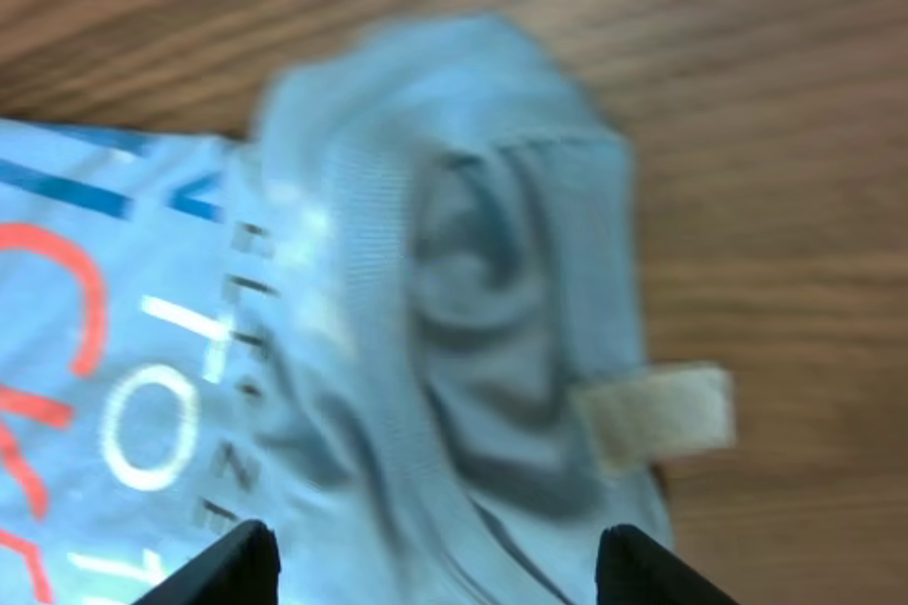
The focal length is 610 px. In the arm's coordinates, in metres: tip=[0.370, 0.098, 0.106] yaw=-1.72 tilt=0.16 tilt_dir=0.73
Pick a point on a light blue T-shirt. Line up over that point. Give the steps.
Light blue T-shirt: pixel (273, 329)
Going straight down, the gripper lands at: (475, 344)
Offset right in the picture ≈ -0.063 m
Offset up in the picture ≈ 0.003 m
Picture right, in the arm's axes = (cos(yaw), sin(yaw)) = (cos(-1.72), sin(-1.72)) = (-0.149, -0.989)
Picture up, in the arm's axes = (-sin(yaw), cos(yaw)) = (0.989, -0.149)
Move = offset right * picture right + offset up * picture up = -0.063 * (-0.149, -0.989) + 0.003 * (0.989, -0.149) = (0.012, 0.062) m
New position = tip + move = (0.370, 0.098) + (0.012, 0.062) = (0.382, 0.160) m
Length of the move = sqrt(0.012^2 + 0.062^2) = 0.063 m
Lined up before the move (within 0.02 m)? 0.063 >= 0.02, so no
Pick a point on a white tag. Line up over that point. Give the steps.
White tag: pixel (658, 411)
Going straight down, the gripper lands at: (475, 344)
Offset right in the picture ≈ 0.062 m
Offset up in the picture ≈ -0.026 m
Picture right, in the arm's axes = (cos(yaw), sin(yaw)) = (cos(-1.72), sin(-1.72)) = (-0.149, -0.989)
Picture up, in the arm's axes = (-sin(yaw), cos(yaw)) = (0.989, -0.149)
Move = offset right * picture right + offset up * picture up = 0.062 * (-0.149, -0.989) + (-0.026) * (0.989, -0.149) = (-0.035, -0.057) m
New position = tip + move = (0.370, 0.098) + (-0.035, -0.057) = (0.335, 0.041) m
Length of the move = sqrt((-0.035)^2 + (-0.057)^2) = 0.067 m
Lined up before the move (within 0.02 m)? 0.067 >= 0.02, so no
